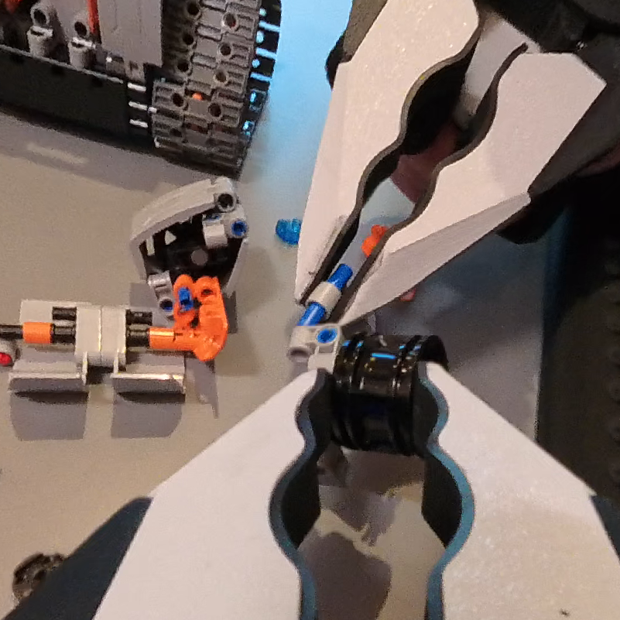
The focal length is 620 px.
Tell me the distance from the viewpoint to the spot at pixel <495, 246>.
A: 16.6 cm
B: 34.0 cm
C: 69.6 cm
B: 34.0 cm
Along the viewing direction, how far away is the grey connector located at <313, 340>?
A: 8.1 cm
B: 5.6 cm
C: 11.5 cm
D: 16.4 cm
D: 16.4 cm
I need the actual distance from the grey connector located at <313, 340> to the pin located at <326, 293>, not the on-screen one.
1.5 cm
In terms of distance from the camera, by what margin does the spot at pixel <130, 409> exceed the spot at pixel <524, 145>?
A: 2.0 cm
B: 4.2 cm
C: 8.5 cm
B: 4.2 cm
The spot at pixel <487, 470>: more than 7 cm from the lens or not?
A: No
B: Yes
B: Yes
